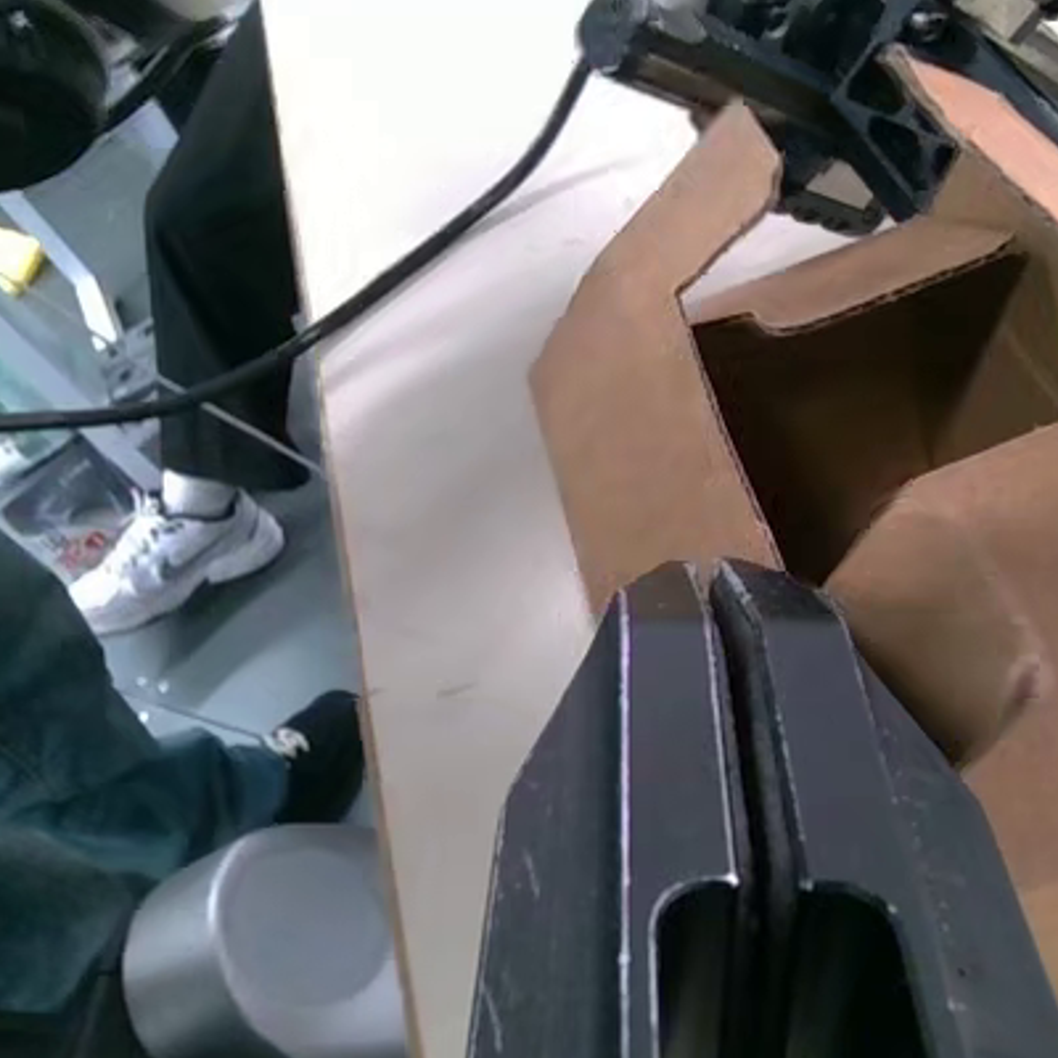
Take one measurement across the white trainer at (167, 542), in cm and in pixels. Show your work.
True size ≈ 14.1 cm
Edges: (145, 495), (192, 596)
Size in the image = √((192 − 145)² + (596 − 495)²) = 111 px
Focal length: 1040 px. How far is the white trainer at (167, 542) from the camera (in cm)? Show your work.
Distance from the camera = focal length × true size / size in the image = 1040 × 14.1 / 111 = 132.1 cm
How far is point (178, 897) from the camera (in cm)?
33.4
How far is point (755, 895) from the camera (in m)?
0.062
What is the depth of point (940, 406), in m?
0.144
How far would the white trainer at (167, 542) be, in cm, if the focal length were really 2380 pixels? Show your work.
Distance from the camera = focal length × true size / size in the image = 2380 × 14.1 / 111 = 302.3 cm
